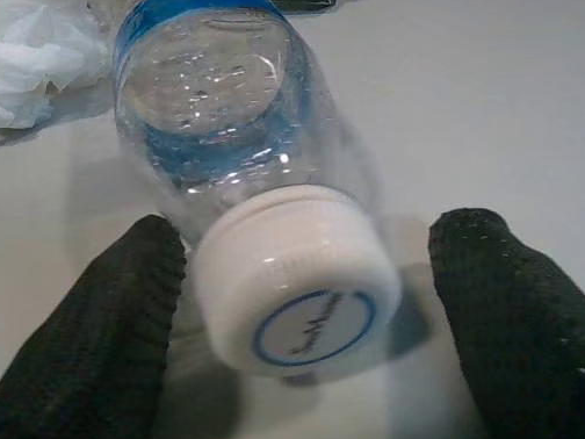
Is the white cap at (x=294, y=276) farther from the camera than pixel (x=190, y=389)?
no
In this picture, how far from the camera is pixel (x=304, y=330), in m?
It's 0.077 meters away.
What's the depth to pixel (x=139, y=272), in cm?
Maybe 7.7 centimeters.
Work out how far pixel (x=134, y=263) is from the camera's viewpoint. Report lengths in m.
I'd say 0.078 meters.
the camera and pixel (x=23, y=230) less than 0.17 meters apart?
yes
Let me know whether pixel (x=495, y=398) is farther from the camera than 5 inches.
no
